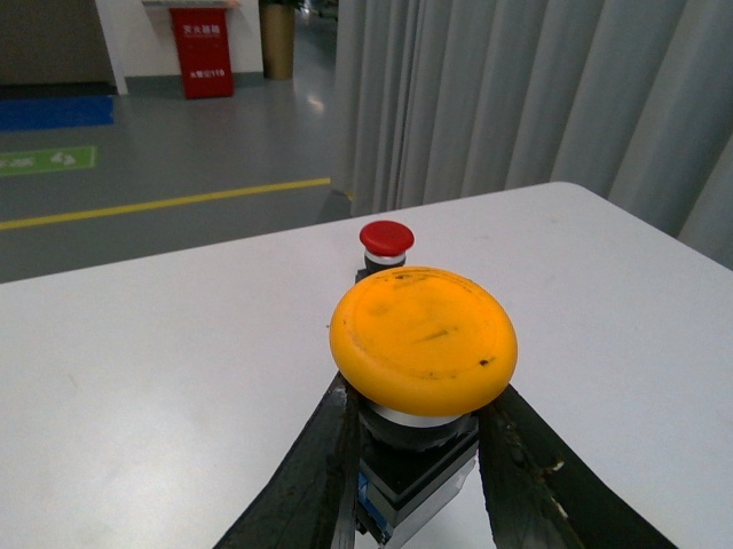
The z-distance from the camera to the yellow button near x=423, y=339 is 8.4 centimetres.
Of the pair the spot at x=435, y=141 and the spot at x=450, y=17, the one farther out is the spot at x=435, y=141.
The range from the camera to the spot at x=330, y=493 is 6.6 centimetres.
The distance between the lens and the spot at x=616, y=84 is 78.8 centimetres.
